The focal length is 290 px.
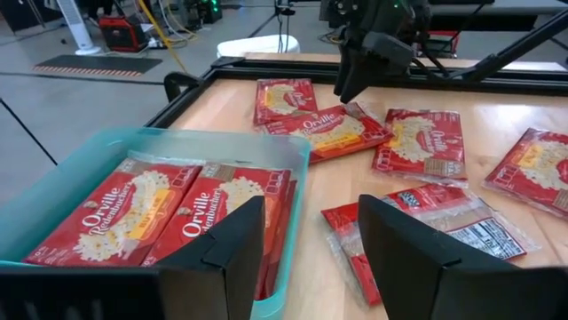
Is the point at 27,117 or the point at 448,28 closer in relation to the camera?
the point at 448,28

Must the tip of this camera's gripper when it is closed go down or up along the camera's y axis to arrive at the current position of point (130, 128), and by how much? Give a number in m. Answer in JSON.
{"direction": "up", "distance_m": 0.062}

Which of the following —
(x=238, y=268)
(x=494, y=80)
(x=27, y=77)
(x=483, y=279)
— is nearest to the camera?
(x=483, y=279)

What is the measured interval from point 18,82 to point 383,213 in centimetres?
417.4

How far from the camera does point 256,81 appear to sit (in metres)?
0.60

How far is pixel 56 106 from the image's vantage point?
100.21 inches

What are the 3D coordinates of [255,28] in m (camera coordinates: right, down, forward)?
(-0.464, -2.010, 4.270)

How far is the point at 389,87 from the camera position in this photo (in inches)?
21.80

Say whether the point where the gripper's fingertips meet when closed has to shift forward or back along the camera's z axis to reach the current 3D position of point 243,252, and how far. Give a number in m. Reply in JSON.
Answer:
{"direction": "back", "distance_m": 0.036}

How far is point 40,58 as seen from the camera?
360.6cm

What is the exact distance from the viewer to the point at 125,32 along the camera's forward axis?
3.49m

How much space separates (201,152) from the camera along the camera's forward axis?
347mm

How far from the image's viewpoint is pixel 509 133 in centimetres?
41.6

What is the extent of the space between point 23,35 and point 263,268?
6.14 metres

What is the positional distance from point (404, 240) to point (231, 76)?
599 millimetres

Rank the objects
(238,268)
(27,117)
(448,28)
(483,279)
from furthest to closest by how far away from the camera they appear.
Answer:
(27,117) > (448,28) > (238,268) > (483,279)

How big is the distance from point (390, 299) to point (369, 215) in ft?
0.08

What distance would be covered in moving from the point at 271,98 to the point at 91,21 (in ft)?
15.12

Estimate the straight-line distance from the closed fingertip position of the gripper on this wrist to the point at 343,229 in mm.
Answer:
182

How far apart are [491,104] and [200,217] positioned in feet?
1.66

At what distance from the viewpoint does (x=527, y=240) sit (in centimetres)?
27.4

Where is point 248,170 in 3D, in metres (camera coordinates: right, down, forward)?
(-0.043, 0.008, 0.336)

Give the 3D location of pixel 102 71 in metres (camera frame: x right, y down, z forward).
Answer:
(-2.038, -1.013, 3.157)

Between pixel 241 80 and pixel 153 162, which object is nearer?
pixel 153 162

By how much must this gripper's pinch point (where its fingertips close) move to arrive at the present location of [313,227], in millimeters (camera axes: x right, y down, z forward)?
(19, 48, 192)

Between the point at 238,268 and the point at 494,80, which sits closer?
the point at 238,268

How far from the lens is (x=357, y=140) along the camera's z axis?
0.39m
